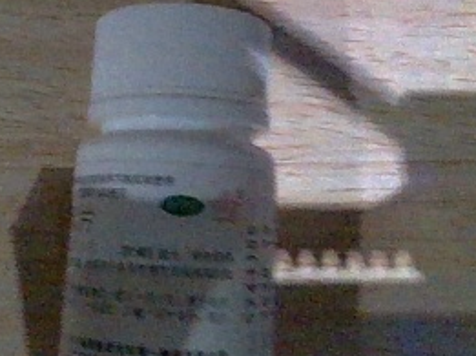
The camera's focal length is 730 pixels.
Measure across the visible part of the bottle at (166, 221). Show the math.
Real size ≈ 2.9 cm
Opposite edges: (73, 215), (275, 229)
Size in pixels = √((275 − 73)² + (229 − 215)²) = 202 px
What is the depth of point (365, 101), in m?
0.123
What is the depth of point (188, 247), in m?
0.094
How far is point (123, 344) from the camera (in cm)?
9.4
